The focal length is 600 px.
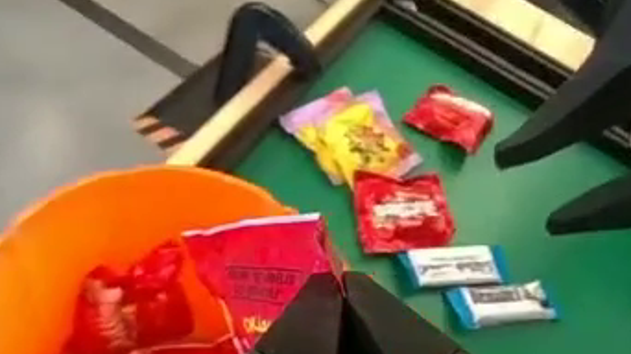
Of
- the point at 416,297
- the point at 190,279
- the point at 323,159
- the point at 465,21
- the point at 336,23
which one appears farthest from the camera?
the point at 465,21

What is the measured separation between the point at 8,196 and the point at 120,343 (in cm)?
115.7

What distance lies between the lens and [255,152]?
481mm

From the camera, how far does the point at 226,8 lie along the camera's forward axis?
6.333 feet

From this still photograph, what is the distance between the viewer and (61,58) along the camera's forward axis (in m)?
1.616

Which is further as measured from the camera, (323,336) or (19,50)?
(19,50)

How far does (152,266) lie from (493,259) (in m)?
0.273

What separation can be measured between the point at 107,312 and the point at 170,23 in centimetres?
163.7

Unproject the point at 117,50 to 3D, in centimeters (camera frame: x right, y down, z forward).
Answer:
(-56.7, -35.9, 169.1)

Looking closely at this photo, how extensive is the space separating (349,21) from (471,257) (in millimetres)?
268

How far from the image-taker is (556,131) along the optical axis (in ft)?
0.709

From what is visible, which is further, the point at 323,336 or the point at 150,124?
the point at 150,124

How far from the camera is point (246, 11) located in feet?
1.746

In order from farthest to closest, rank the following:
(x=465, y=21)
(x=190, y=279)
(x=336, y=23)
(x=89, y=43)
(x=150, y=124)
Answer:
(x=89, y=43)
(x=150, y=124)
(x=465, y=21)
(x=336, y=23)
(x=190, y=279)

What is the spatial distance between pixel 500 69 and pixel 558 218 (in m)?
0.451

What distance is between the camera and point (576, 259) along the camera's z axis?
50.7 centimetres

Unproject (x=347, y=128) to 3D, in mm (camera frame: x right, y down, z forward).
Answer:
(26, -40, 500)

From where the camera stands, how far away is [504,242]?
0.497 meters

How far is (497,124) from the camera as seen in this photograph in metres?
0.584

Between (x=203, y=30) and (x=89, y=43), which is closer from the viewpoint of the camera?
(x=89, y=43)

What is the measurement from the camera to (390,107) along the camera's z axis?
55.8 cm

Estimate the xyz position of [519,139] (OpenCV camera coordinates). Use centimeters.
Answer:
(7.1, -1.3, 21.4)

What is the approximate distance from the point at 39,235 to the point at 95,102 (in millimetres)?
1390
